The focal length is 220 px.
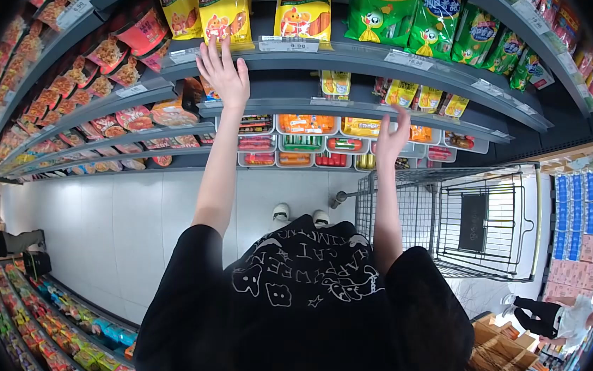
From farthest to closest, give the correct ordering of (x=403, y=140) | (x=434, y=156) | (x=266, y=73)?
(x=434, y=156) > (x=266, y=73) > (x=403, y=140)

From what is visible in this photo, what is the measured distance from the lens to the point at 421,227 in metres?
0.94

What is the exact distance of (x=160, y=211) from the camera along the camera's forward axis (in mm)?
1344

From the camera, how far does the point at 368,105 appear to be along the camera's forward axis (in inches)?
22.09

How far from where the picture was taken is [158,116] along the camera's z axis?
57.1 cm

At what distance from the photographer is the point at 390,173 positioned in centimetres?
40.5

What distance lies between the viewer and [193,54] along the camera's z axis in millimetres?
313

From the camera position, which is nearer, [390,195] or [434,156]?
[390,195]

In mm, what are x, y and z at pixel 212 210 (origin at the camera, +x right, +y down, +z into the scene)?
(-133, 39, 323)

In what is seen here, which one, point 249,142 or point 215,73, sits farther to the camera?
point 249,142

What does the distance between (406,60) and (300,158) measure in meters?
0.96

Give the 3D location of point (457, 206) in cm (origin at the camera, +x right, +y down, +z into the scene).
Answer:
(78.1, 9.3, 83.8)

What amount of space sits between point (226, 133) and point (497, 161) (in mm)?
1118

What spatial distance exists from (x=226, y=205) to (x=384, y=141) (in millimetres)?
319

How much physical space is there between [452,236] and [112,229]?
2384 millimetres

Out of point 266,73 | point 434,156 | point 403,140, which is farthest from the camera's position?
point 434,156

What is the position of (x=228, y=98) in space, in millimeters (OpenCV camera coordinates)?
(-131, -167, 380)

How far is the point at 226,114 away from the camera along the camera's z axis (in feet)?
1.28

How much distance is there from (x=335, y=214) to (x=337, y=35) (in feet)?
3.60

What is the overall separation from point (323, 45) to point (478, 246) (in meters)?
0.99

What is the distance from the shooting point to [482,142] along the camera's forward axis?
0.72 metres

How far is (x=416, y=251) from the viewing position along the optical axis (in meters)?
0.31

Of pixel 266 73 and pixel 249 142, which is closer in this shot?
pixel 266 73
